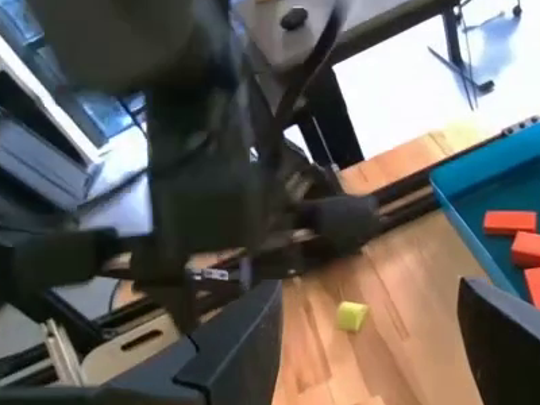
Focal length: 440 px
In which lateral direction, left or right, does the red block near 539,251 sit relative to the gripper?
right

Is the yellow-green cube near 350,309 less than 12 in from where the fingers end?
no

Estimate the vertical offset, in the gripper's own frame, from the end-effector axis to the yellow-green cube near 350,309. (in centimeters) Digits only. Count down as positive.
23.7

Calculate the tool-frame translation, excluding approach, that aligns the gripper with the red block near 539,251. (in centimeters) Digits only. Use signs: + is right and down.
(21.9, 15.0)

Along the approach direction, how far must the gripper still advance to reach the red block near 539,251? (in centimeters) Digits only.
35.0

